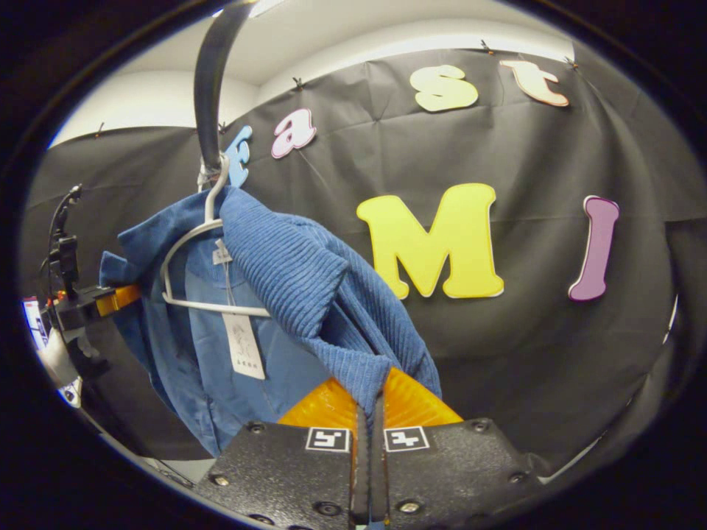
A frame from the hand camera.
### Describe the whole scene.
A blue ribbed garment hangs on a white hanger while a gripper with orange fingers holds its edge in the foreground. Another gripper reaches in from the left. Behind them is a dark cloth backdrop with large colourful letters attached, below a pale wall and ceiling.

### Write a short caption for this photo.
Robot grippers handling a hanging corduroy garment

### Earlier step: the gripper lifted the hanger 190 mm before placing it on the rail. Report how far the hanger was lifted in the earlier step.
The hanger was lifted 190 mm.

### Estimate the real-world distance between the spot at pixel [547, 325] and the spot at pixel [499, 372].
approximately 19.8cm

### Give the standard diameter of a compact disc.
A standard compact disc is 120 mm in diameter.

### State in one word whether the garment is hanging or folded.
Hanging

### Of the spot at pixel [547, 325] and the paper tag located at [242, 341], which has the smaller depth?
the paper tag located at [242, 341]

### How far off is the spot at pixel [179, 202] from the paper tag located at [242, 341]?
approximately 20.3cm

